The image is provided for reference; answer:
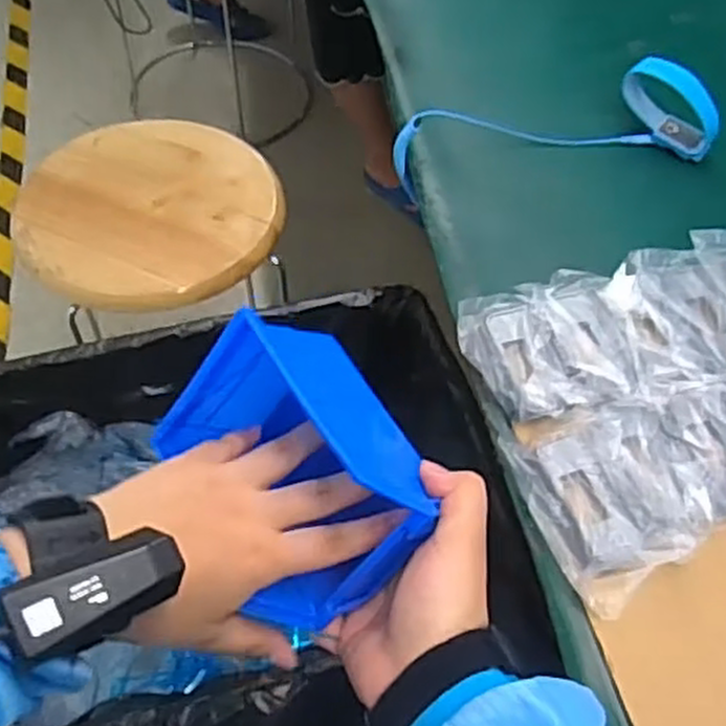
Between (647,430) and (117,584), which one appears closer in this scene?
(117,584)

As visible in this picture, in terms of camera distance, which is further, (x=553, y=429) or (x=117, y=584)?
(x=553, y=429)

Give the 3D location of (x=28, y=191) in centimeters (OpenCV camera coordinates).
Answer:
(-37.6, -19.3, 96.4)

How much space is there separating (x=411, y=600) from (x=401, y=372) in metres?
0.333

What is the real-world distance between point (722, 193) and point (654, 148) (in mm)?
59

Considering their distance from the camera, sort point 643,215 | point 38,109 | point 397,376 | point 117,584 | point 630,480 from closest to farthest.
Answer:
point 117,584 < point 630,480 < point 643,215 < point 397,376 < point 38,109

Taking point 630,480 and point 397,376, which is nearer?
point 630,480

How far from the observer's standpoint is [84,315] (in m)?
1.234

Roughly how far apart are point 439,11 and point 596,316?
356 millimetres

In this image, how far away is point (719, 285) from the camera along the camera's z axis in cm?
50.0

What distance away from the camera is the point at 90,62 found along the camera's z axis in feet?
5.971

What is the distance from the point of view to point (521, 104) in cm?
63.7

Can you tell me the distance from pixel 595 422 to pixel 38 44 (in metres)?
1.751

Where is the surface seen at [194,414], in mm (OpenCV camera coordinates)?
(-93, 29, 464)

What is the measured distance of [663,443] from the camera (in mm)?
435

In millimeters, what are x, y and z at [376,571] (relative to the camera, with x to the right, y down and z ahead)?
(8, 106, 414)

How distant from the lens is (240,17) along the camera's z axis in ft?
6.227

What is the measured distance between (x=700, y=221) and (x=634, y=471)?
0.810 ft

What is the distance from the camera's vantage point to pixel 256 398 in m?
0.483

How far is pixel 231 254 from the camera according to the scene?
90.7cm

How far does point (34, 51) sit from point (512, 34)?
1438 mm

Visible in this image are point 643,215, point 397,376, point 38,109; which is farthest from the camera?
point 38,109

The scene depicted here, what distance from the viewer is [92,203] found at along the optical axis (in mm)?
950
